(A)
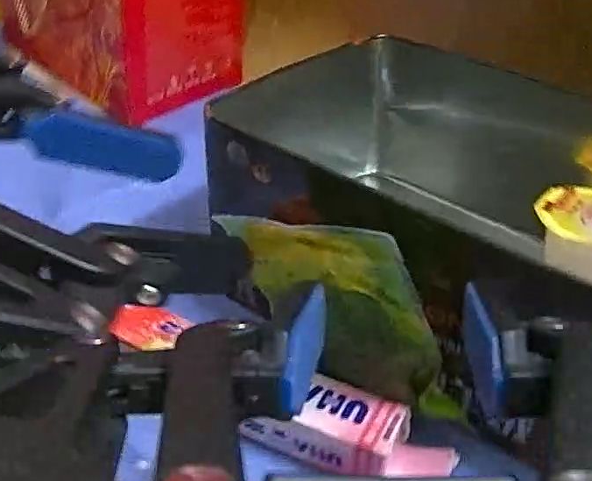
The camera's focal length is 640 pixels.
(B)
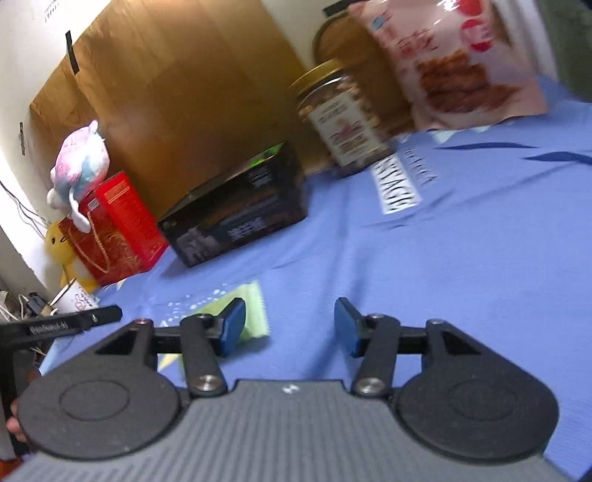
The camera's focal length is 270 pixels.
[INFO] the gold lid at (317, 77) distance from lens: 0.330 metres.
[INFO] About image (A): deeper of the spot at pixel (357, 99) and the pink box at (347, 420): The spot at pixel (357, 99).
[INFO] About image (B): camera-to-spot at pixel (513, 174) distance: 0.182 metres.
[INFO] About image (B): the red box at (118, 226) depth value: 0.472 metres.
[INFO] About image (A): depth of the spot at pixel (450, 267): 0.192 metres.
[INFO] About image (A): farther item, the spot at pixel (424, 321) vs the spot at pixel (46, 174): The spot at pixel (46, 174).
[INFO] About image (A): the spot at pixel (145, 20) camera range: 0.371 metres.
